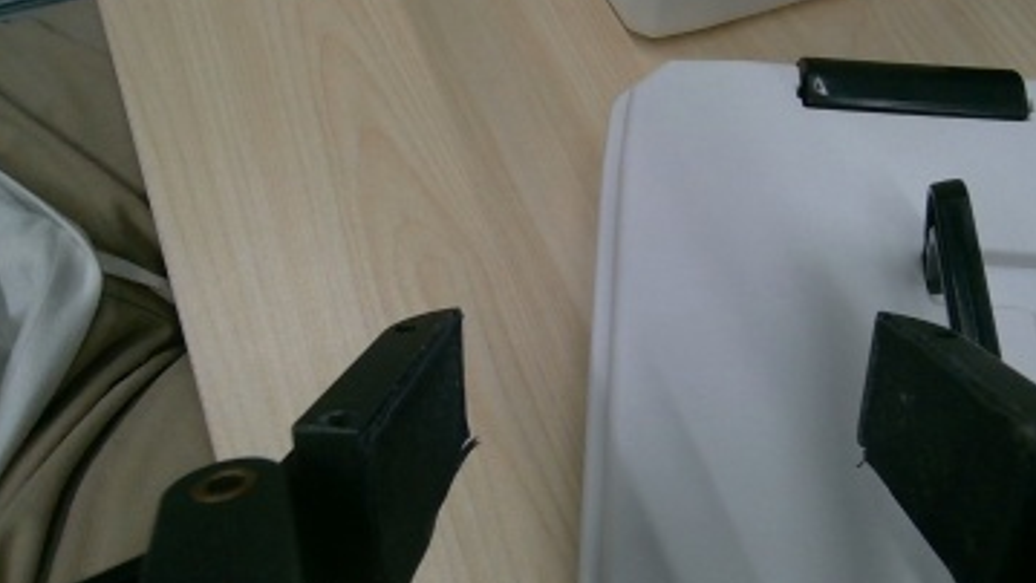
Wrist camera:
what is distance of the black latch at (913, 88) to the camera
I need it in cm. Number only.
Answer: 18.7
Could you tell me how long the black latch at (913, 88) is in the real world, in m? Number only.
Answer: 0.069
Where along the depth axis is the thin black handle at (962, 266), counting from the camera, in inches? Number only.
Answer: 4.9
